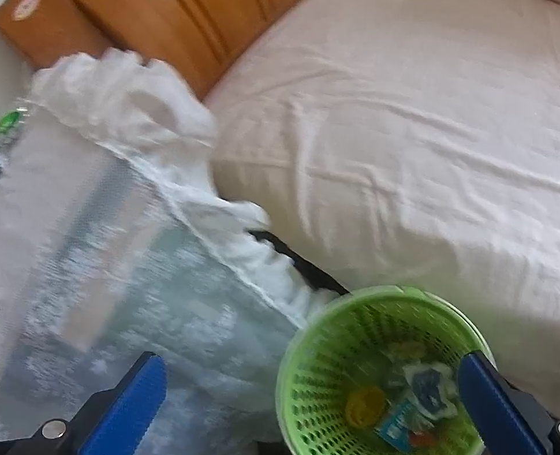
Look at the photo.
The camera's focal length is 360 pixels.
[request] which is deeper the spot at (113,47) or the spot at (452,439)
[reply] The spot at (113,47) is deeper.
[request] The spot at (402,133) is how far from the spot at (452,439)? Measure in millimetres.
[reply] Estimated: 485 mm.
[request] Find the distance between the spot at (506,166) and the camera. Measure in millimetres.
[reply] That's 466 mm.
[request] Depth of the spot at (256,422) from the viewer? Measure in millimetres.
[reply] That's 564 mm.
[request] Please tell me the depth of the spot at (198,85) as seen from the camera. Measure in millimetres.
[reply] Its depth is about 775 mm.
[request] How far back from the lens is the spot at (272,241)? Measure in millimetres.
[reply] Its depth is about 621 mm.
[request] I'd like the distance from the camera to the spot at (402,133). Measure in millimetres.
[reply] Roughly 557 mm from the viewpoint.
